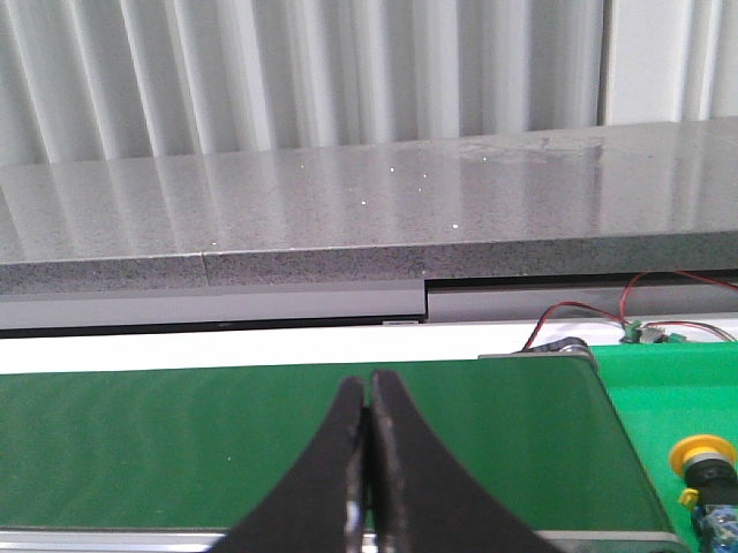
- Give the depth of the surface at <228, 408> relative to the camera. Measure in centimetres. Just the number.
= 37.2
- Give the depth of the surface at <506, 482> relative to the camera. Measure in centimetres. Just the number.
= 29.2
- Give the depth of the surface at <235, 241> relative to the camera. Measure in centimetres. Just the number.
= 60.8
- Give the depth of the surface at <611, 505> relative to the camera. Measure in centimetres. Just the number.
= 27.2
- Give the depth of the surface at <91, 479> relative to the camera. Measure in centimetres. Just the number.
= 32.1
